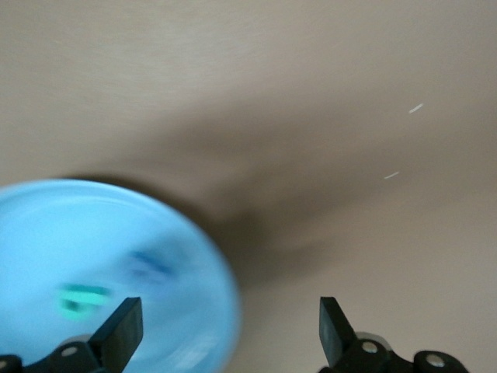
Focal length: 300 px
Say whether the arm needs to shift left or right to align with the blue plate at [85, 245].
Left.
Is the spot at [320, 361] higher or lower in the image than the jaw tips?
Lower.
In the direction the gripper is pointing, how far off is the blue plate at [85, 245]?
1.8 inches.
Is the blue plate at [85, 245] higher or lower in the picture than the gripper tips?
Higher.
